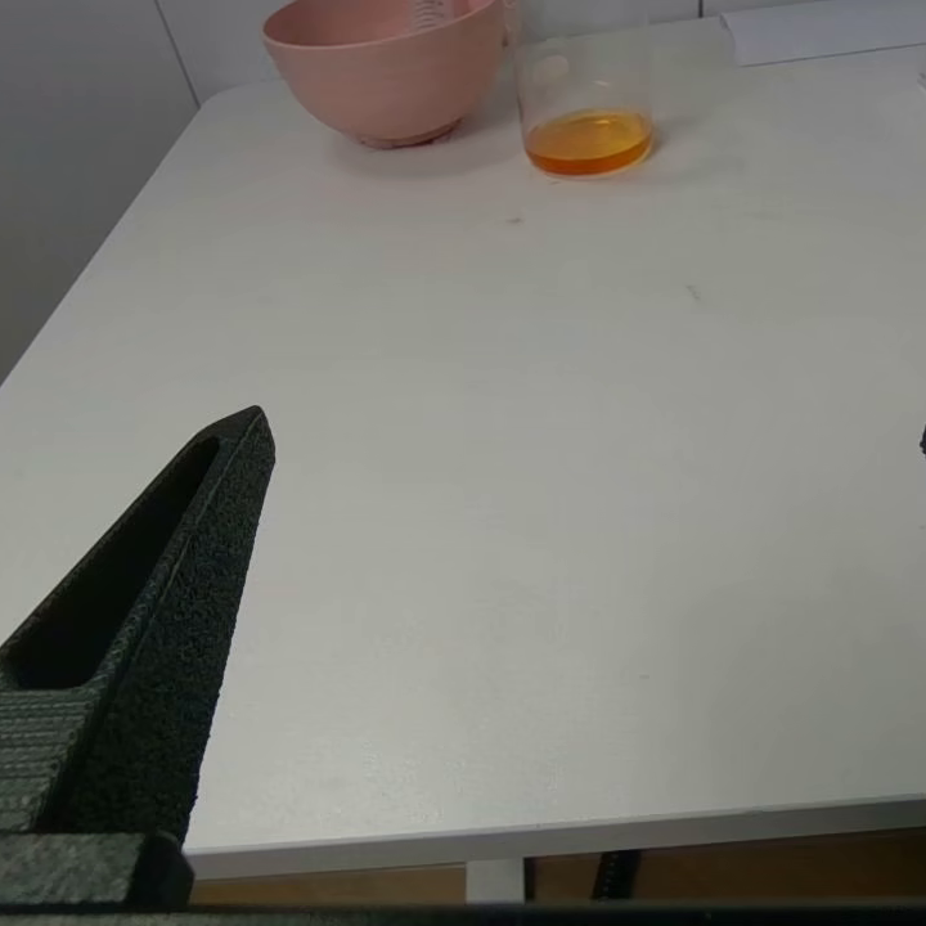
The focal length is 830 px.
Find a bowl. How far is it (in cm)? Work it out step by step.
Location: (386, 64)
Endpoints: (281, 74), (497, 74)
Size in pixels = 497 - 281 = 216 px
Real size: about 12.7 cm
Distance = focal length * real size / size in pixels = 830 * 12.7 / 216 = 48.8 cm
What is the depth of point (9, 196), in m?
0.696
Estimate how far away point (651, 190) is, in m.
0.425
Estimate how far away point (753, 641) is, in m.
0.241
